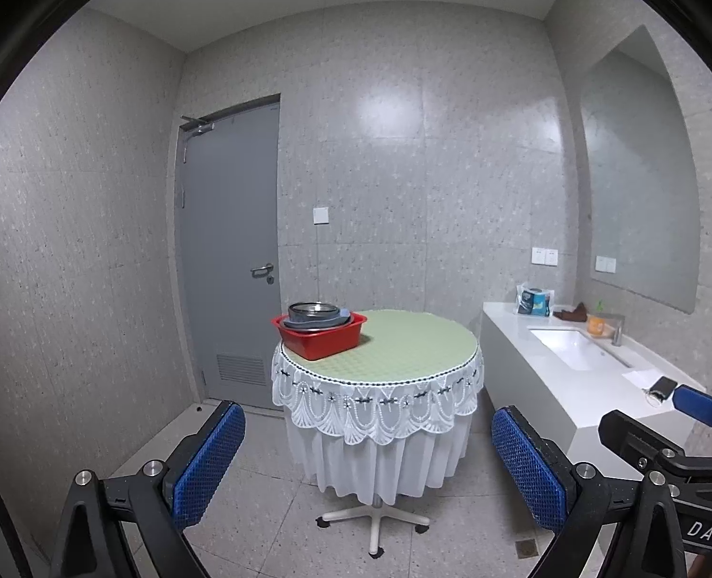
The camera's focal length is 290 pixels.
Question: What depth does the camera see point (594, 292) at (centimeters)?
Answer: 120.6

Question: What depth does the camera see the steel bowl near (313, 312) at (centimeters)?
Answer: 78.1

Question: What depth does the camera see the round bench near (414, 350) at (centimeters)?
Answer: 78.1

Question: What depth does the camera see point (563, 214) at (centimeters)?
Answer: 136.4

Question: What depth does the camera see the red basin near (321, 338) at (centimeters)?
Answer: 73.4

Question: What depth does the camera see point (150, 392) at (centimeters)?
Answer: 158.4

